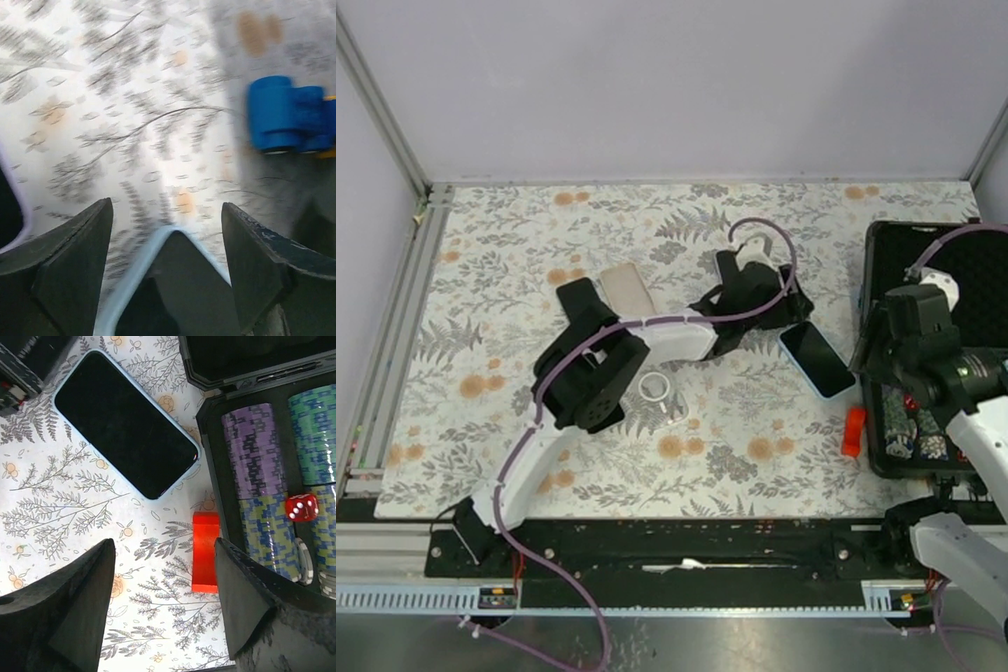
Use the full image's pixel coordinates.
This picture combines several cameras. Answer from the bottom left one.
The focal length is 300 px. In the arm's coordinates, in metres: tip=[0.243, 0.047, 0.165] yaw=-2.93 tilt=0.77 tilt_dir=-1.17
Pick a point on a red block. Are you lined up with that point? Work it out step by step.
Red block: at (206, 549)
Where the gripper would land, going straight down: (193, 506)
Offset right in the image: about 0.014 m
Offset up in the image: about -0.042 m
Image right, in the arm's axes = (cos(yaw), sin(yaw)) = (cos(-2.93), sin(-2.93)) = (-0.978, -0.210)
Image up, in the arm's axes = (-sin(yaw), cos(yaw)) = (0.210, -0.978)
Move = offset right * image right + offset up * image up = 0.014 * (-0.978, -0.210) + (-0.042) * (0.210, -0.978) = (-0.023, 0.038) m
Target = tip + move = (0.243, 0.047) + (-0.023, 0.038) = (0.220, 0.085) m
Length of the move = sqrt((-0.023)^2 + 0.038^2) = 0.044 m
Lined up (within 0.02 m)? 0.044 >= 0.02, so no
